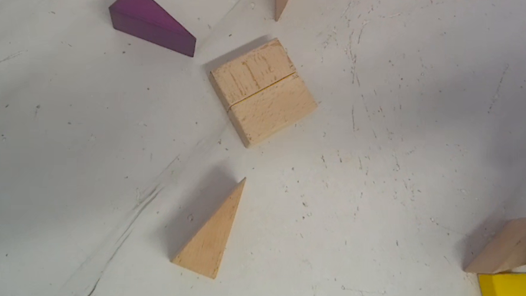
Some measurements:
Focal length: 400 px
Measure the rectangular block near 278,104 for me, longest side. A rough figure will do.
59 mm

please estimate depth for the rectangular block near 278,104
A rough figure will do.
282 mm

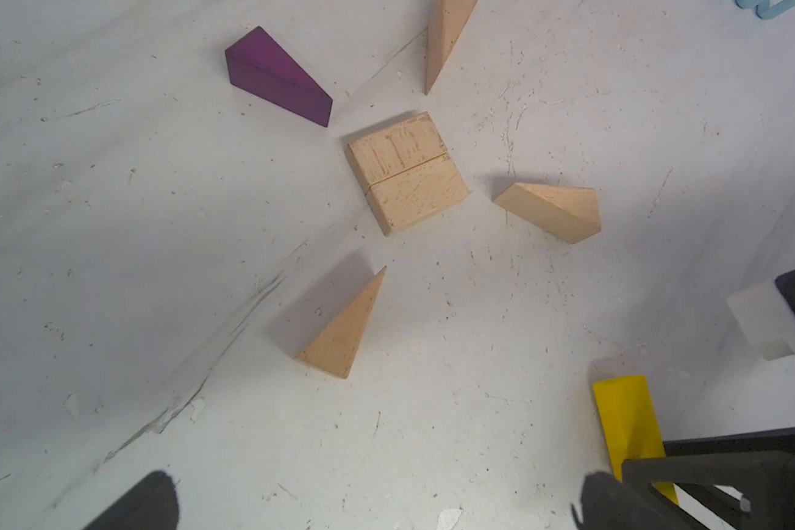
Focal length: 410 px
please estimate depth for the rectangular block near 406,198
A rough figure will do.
245 mm

